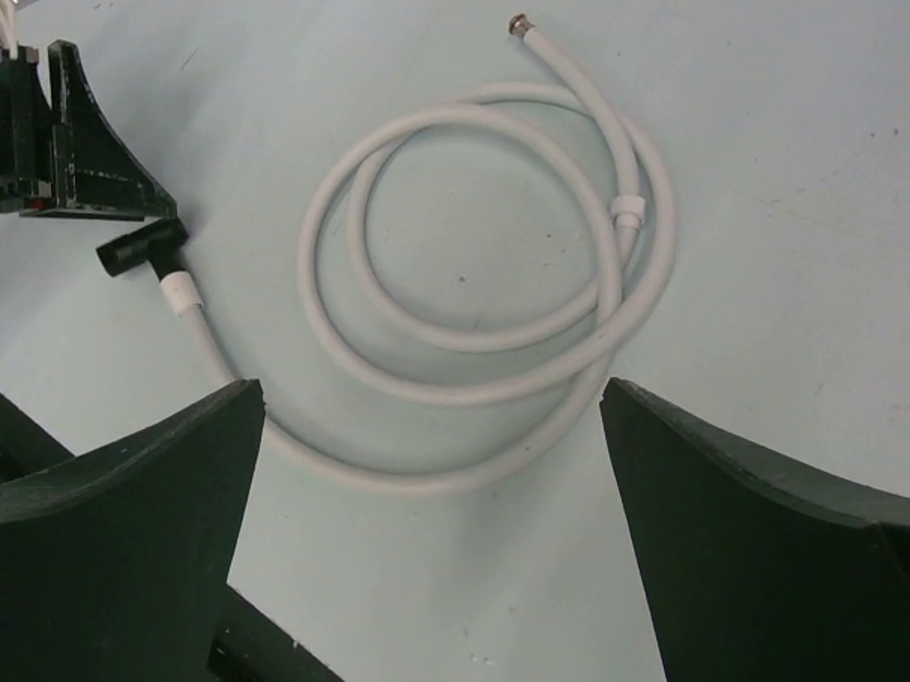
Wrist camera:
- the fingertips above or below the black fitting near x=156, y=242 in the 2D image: Below.
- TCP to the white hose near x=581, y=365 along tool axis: 116 millimetres.
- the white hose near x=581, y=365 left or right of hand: Right.
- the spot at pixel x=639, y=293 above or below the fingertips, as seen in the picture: Above.
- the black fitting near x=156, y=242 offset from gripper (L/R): 205 millimetres to the left.
